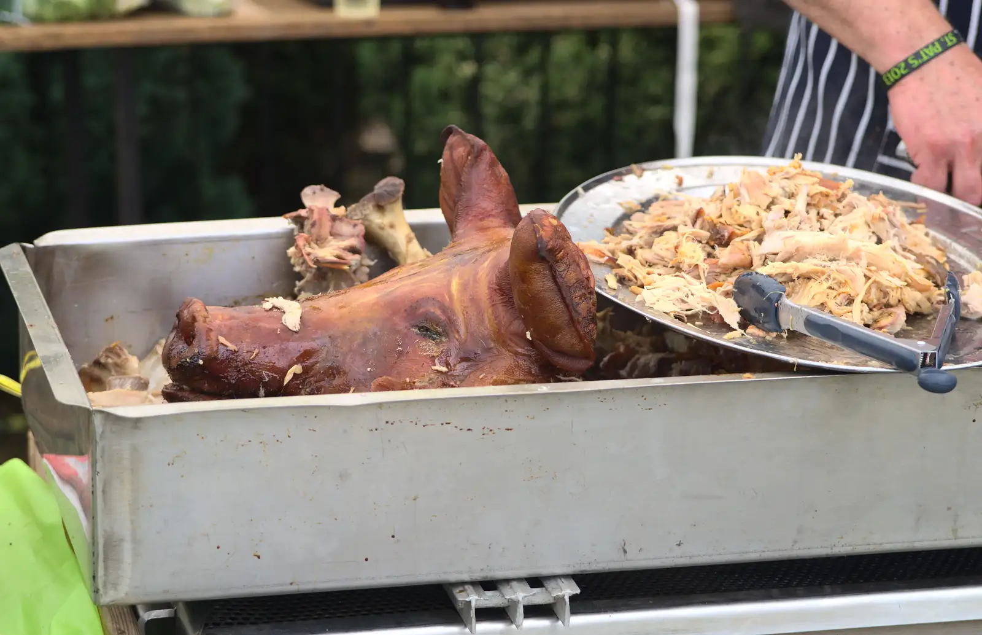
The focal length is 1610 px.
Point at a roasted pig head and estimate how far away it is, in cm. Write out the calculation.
Position in the image: (413, 309)
Endpoints: (172, 376), (584, 261)
Apparent size = √((584 - 172)² + (376 - 261)²) = 428 px
Actual size ≈ 34.3 cm
Depth = focal length · actual size / apparent size = 1610 · 34.3 / 428 = 129.0 cm
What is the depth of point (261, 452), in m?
1.146
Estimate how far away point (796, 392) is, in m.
1.195
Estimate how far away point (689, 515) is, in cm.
121.2
